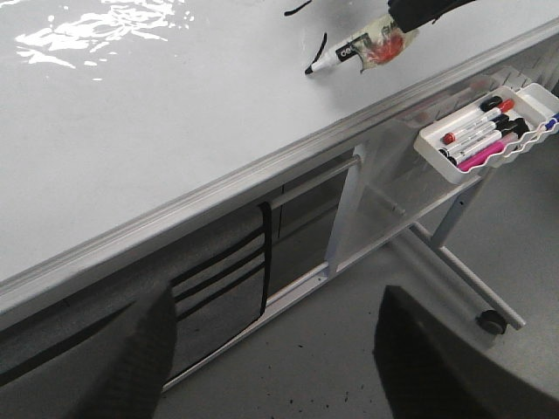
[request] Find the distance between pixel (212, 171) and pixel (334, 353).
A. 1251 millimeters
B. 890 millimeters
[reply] B
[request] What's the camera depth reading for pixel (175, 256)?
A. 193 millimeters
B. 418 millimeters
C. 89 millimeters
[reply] B
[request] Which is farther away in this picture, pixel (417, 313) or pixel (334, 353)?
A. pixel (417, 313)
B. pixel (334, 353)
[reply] B
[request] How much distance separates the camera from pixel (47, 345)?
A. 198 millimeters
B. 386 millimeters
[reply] B
